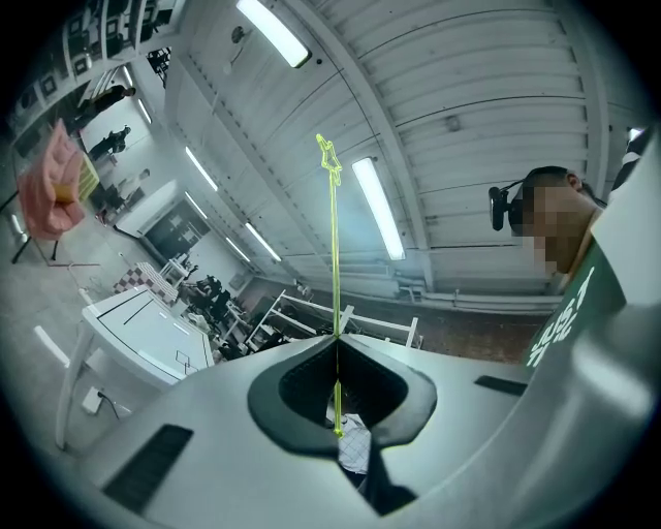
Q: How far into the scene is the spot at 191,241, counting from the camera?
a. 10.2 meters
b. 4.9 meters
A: b. 4.9 meters
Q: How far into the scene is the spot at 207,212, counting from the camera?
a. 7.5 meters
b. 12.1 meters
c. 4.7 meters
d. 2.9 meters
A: c. 4.7 meters
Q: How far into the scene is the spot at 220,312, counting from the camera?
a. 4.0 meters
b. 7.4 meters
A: a. 4.0 meters
